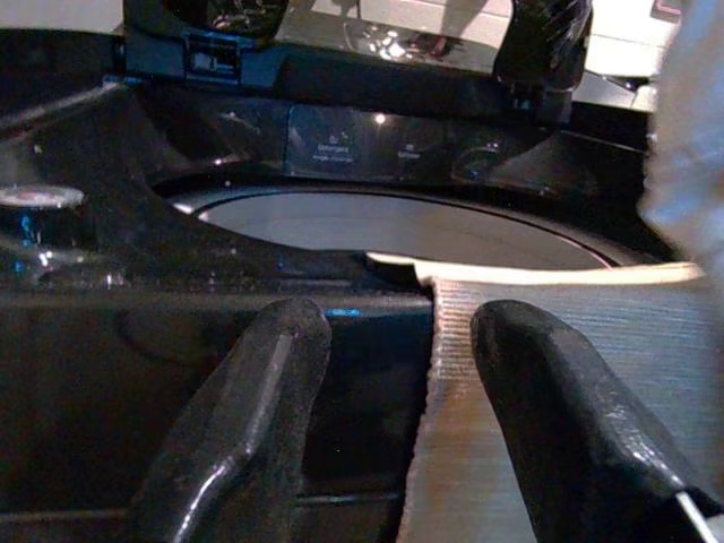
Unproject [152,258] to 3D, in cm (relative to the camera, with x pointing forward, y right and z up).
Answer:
(14.1, -6.8, 0.4)

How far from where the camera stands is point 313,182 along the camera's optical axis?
585 millimetres

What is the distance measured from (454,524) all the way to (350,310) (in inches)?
2.90

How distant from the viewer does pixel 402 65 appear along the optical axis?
530 millimetres

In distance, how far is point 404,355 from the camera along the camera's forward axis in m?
0.122

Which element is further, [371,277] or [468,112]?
[468,112]

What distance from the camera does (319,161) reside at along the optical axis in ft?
1.847

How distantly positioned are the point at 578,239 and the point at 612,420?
53.1 cm

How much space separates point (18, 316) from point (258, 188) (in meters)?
0.477

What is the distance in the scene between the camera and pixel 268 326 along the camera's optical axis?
0.278 feet

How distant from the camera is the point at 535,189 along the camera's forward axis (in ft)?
1.985

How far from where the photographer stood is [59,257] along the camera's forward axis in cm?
12.9

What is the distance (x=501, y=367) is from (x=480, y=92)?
544 millimetres

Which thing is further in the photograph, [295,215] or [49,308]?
[295,215]

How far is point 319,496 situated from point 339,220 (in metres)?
0.523

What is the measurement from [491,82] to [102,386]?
557 millimetres

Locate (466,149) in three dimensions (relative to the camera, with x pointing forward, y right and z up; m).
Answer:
(0.608, 0.127, 0.163)

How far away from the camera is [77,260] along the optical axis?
13.0 cm

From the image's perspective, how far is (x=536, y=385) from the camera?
7.4cm

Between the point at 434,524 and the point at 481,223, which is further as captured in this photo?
the point at 481,223

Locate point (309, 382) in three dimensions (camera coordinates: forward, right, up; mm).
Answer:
(86, -12, -21)

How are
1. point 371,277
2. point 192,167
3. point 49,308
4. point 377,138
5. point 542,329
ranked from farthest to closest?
point 377,138
point 192,167
point 371,277
point 49,308
point 542,329

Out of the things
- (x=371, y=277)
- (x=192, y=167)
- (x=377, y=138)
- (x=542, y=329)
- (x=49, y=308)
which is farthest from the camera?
(x=377, y=138)
